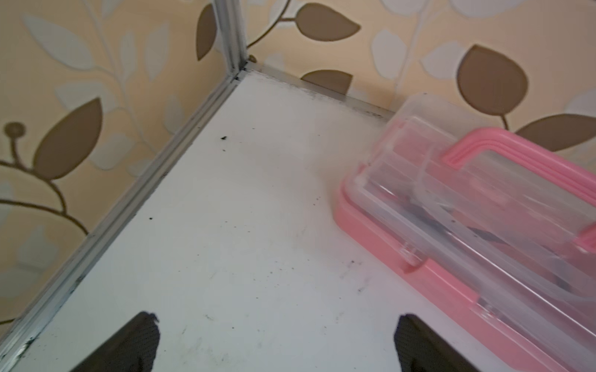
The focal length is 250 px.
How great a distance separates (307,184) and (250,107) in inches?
6.97

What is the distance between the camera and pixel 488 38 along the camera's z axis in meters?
0.34

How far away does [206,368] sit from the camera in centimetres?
26.2

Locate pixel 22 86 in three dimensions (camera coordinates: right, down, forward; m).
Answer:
(-0.281, -0.095, 0.229)

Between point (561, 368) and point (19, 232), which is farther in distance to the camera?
point (19, 232)

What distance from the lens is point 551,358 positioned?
224 millimetres

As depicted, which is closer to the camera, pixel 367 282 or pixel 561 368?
pixel 561 368

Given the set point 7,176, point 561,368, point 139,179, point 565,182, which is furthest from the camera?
point 139,179

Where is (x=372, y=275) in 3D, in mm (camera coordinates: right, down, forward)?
(92, 105, 319)

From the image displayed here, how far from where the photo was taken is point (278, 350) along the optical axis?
27.5 cm

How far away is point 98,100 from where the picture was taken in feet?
0.99

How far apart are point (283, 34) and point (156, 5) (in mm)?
210

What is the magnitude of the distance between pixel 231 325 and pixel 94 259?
0.677ft

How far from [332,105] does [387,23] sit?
0.14 m

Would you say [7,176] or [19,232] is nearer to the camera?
[7,176]

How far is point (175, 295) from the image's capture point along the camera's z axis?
29.3cm

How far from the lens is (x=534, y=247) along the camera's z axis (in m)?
0.22

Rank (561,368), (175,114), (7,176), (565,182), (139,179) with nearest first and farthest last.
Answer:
(565,182), (561,368), (7,176), (139,179), (175,114)

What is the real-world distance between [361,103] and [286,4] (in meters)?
0.20

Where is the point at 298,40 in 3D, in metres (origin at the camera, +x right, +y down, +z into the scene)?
(-0.001, -0.246, 0.449)

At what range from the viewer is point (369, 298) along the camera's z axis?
1.003ft

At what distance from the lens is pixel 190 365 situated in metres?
0.26

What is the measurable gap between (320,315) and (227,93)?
1.277ft
